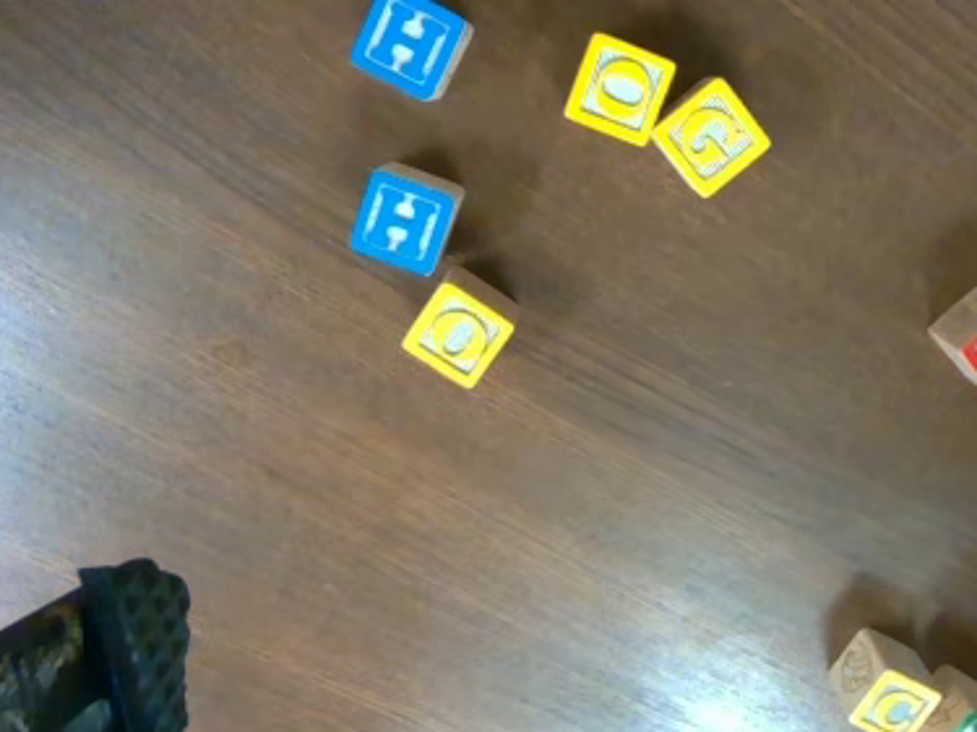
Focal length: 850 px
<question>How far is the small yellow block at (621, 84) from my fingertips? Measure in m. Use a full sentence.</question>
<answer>From the fingertips, the distance to the small yellow block at (621, 84) comes to 0.220 m.</answer>
